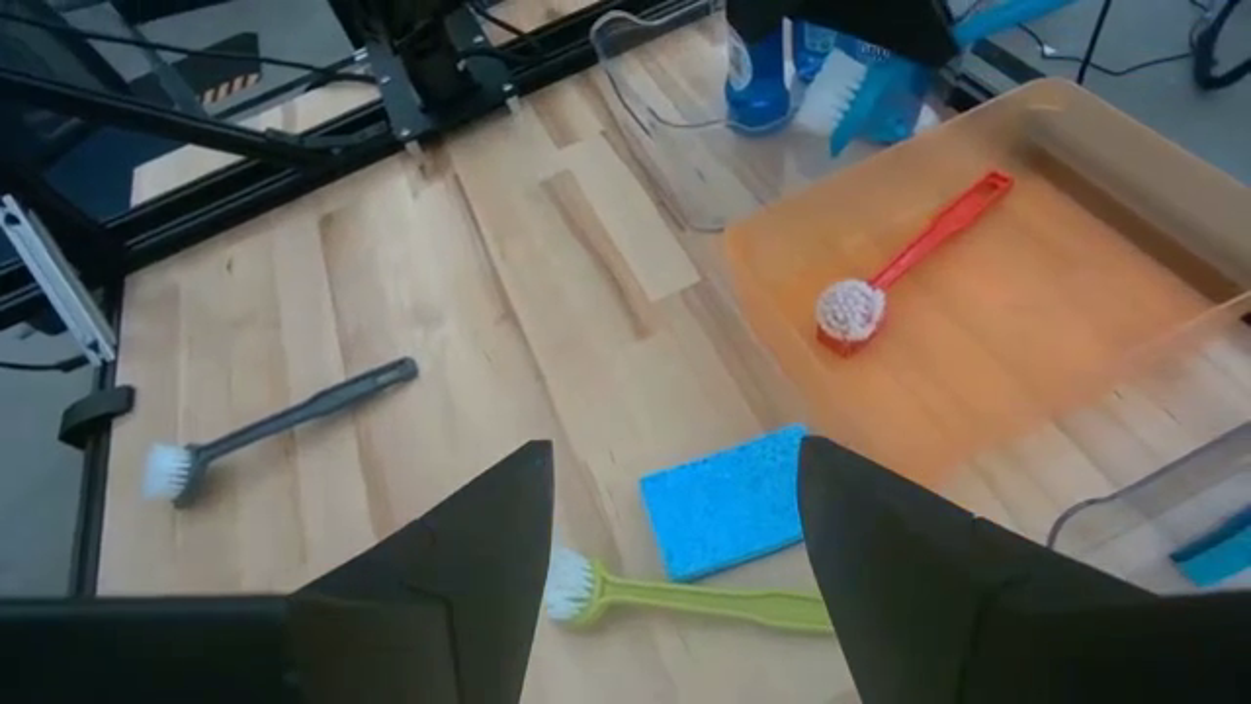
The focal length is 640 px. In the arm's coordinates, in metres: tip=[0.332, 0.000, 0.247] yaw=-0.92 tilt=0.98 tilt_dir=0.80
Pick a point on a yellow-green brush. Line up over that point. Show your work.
Yellow-green brush: at (694, 595)
Spot straight below the gripper: (755, 682)
Error right in the picture: about -0.025 m
Error up in the picture: about 0.039 m
Picture right, in the arm's axes = (cos(yaw), sin(yaw)) = (cos(-0.92), sin(-0.92)) = (0.606, -0.796)
Picture up, in the arm's axes = (-sin(yaw), cos(yaw)) = (0.796, 0.606)
Move = error right * picture right + error up * picture up = -0.025 * (0.606, -0.796) + 0.039 * (0.796, 0.606) = (0.016, 0.044) m
Goal = tip + move = (0.332, 0.000) + (0.016, 0.044) = (0.348, 0.044) m
Distance to move = sqrt(0.016^2 + 0.044^2) = 0.047 m
Lined up before moving (within 0.02 m)? 0.047 >= 0.02, so no
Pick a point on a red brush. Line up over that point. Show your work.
Red brush: at (904, 257)
Spot straight below the gripper: (755, 682)
Error right in the picture: about 0.126 m
Error up in the picture: about 0.243 m
Picture right, in the arm's axes = (cos(yaw), sin(yaw)) = (cos(-0.92), sin(-0.92)) = (0.606, -0.796)
Picture up, in the arm's axes = (-sin(yaw), cos(yaw)) = (0.796, 0.606)
Move = error right * picture right + error up * picture up = 0.126 * (0.606, -0.796) + 0.243 * (0.796, 0.606) = (0.270, 0.047) m
Goal = tip + move = (0.332, 0.000) + (0.270, 0.047) = (0.602, 0.047) m
Distance to move = sqrt(0.270^2 + 0.047^2) = 0.274 m
Lined up before moving (within 0.02 m)? 0.274 >= 0.02, so no
